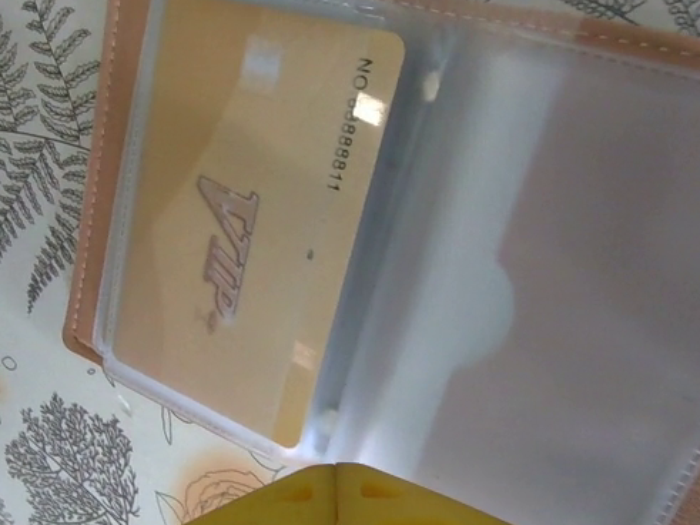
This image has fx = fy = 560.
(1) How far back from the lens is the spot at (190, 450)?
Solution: 14.4 centimeters
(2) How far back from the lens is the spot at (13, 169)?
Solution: 15.6 centimeters
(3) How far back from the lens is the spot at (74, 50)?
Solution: 14.2 centimeters
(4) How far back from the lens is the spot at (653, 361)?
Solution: 9.2 centimeters
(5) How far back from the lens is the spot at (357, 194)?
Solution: 10.5 centimeters
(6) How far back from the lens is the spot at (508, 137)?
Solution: 10.1 centimeters
